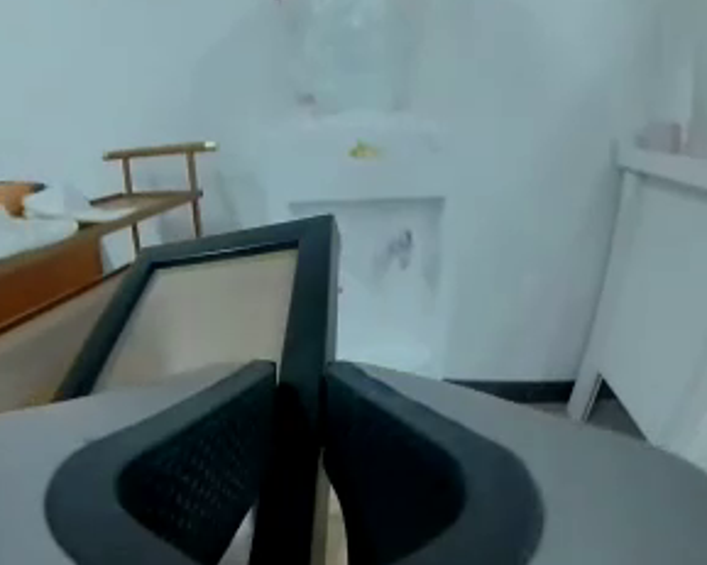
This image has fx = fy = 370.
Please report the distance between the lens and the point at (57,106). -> Around 94.0 cm.
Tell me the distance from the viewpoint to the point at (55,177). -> Around 105.4 cm.
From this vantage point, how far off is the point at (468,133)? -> Around 86.3 cm.
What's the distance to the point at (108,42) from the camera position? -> Around 83.4 cm.
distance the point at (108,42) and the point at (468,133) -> Around 111.6 cm.
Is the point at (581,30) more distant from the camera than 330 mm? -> Yes.
